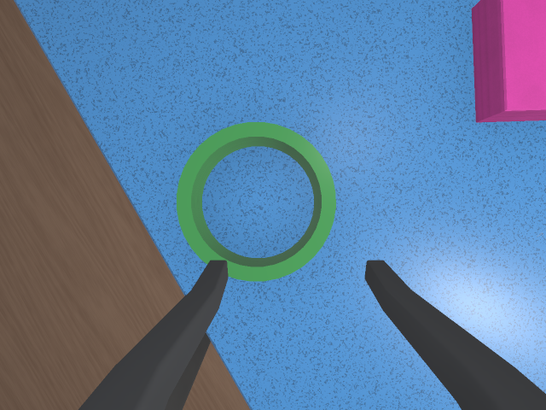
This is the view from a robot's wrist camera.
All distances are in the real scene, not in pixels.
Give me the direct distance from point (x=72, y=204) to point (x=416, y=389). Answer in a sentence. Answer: Taking depth into account, point (x=72, y=204) and point (x=416, y=389) are 95 cm apart.
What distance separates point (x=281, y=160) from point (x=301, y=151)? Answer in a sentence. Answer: The straight-line distance between point (x=281, y=160) and point (x=301, y=151) is 3 cm.
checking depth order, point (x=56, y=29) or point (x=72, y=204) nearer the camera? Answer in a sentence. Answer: In this photo, of point (x=56, y=29) and point (x=72, y=204), the one closer to the camera is point (x=56, y=29).
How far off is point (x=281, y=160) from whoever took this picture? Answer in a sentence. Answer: In this image, the depth of point (x=281, y=160) is roughly 17 cm.
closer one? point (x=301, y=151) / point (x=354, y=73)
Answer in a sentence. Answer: Between point (x=301, y=151) and point (x=354, y=73), the lens is nearest to point (x=301, y=151).
